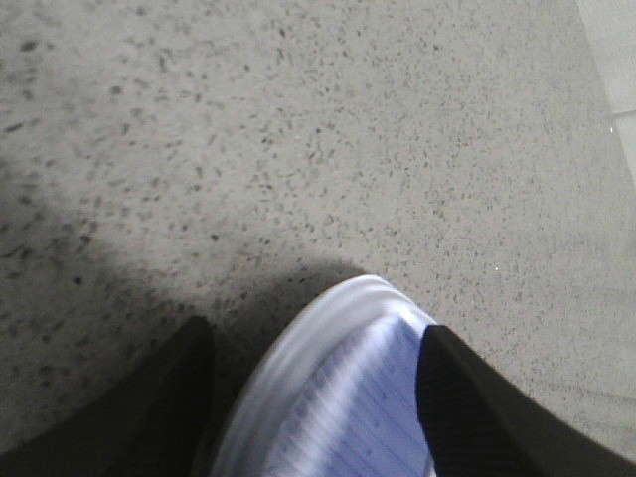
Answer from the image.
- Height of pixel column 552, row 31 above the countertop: 0 mm
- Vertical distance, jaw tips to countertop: 29 mm
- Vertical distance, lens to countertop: 113 mm
